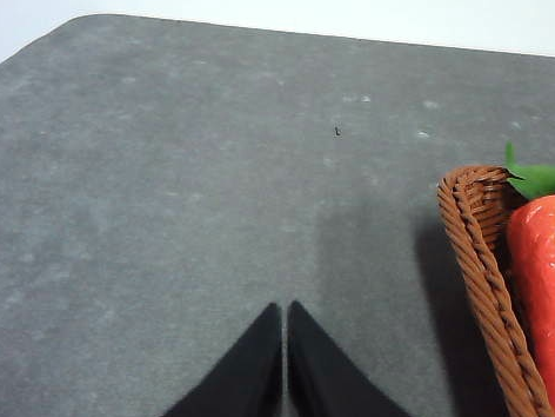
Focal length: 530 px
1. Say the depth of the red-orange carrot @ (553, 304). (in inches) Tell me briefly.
In camera coordinates, the red-orange carrot @ (553, 304) has a depth of 9.4 in.
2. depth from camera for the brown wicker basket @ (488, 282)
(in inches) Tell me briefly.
The z-distance from the camera to the brown wicker basket @ (488, 282) is 8.8 in.
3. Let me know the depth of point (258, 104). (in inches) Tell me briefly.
The camera sees point (258, 104) at a depth of 20.4 in.
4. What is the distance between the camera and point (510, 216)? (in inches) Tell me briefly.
The z-distance from the camera to point (510, 216) is 11.9 in.
